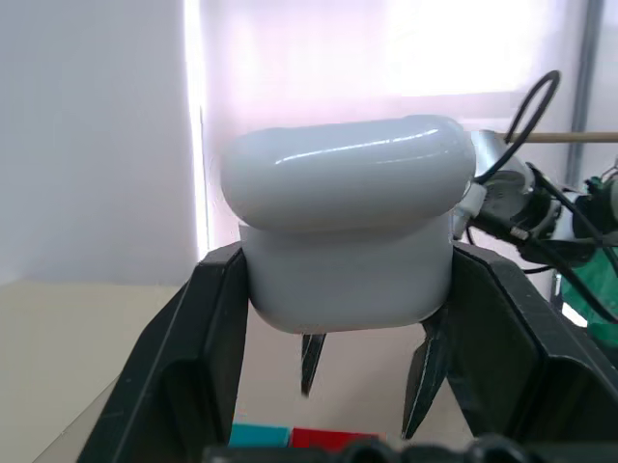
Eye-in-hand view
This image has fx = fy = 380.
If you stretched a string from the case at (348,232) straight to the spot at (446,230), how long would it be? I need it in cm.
2.3 cm
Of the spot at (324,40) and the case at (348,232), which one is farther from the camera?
the spot at (324,40)
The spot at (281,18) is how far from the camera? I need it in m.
0.962 m
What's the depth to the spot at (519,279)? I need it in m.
0.073 m
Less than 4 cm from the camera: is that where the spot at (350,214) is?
no
